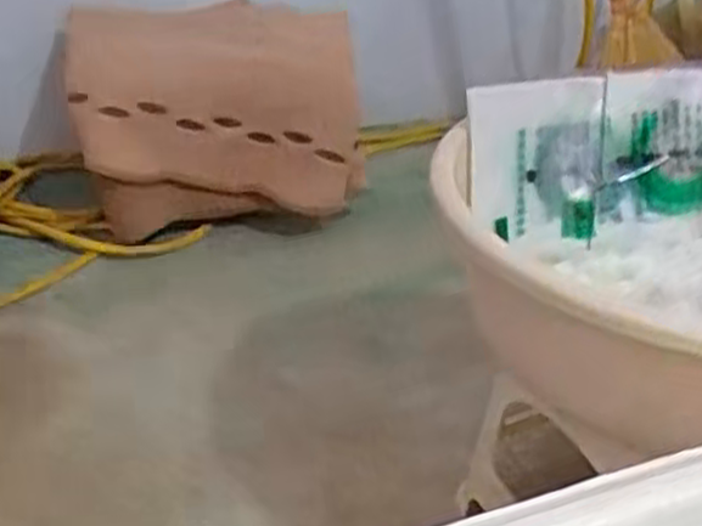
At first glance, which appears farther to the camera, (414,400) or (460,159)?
(414,400)

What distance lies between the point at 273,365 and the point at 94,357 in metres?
0.277

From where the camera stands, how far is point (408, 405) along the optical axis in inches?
49.19

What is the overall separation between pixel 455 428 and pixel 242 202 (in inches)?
25.02

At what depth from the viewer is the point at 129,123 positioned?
1556 mm

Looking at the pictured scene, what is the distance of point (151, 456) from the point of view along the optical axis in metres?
1.200

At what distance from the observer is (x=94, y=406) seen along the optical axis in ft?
3.977

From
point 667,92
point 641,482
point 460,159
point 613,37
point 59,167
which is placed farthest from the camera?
point 59,167

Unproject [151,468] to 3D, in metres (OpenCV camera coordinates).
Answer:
(-0.270, 0.279, 1.195)

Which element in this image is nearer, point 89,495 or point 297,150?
point 89,495

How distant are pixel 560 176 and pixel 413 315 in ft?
1.504

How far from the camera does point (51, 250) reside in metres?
1.602

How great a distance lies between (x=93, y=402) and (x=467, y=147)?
0.659 metres

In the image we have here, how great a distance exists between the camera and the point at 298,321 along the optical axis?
1446mm

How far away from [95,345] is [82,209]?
0.448 m

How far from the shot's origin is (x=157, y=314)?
1331 millimetres

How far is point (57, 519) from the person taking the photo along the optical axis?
116.2 centimetres

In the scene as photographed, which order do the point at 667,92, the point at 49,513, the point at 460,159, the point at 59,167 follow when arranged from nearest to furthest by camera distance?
the point at 460,159 → the point at 667,92 → the point at 49,513 → the point at 59,167

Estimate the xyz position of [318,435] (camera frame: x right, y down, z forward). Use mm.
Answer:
(-47, 244, 1268)

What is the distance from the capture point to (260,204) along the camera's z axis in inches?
65.78

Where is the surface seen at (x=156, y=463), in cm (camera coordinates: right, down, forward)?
(-26.4, 27.3, 119.9)

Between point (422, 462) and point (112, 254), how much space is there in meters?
0.665

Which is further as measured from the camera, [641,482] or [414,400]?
[414,400]
